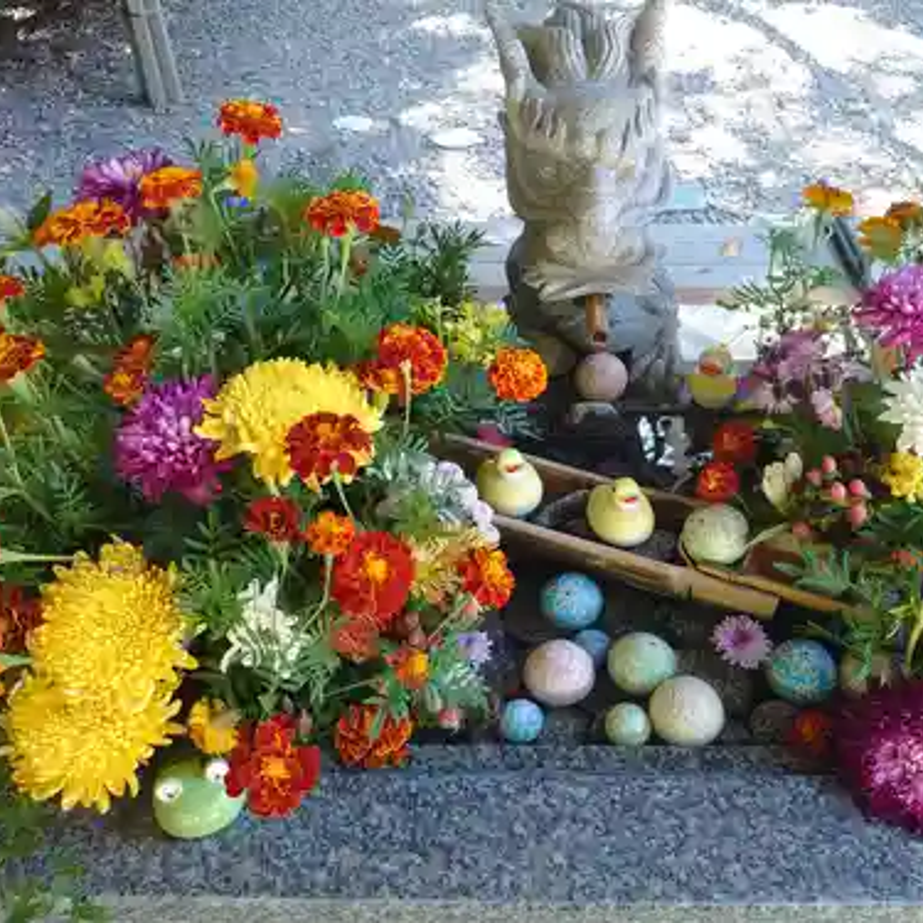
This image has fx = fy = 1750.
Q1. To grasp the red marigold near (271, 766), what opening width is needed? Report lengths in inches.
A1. About 2 in.

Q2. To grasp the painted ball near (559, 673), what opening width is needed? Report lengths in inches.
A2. About 2 in.

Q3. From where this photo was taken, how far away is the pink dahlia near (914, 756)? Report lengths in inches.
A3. It's 47 in away.

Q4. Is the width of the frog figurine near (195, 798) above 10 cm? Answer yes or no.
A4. No

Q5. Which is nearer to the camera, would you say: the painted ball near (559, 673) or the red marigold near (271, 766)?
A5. The red marigold is closest.

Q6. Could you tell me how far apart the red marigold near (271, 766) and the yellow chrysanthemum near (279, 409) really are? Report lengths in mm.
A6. Somewhere around 230 mm.

